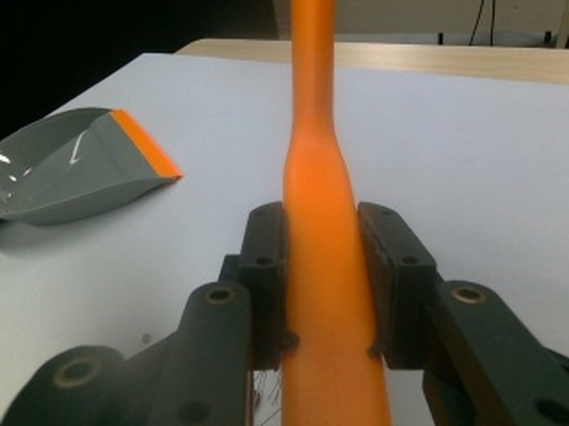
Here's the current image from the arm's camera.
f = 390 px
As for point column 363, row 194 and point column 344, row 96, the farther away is point column 344, row 96.
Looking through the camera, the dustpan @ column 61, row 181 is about 13.5 inches away.
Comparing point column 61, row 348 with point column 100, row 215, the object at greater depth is point column 100, row 215.
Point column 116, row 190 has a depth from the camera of 11.5 inches.
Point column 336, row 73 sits 14.7 inches from the camera.
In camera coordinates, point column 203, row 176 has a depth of 11.9 inches.
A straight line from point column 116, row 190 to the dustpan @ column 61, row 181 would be 3.5 inches long.
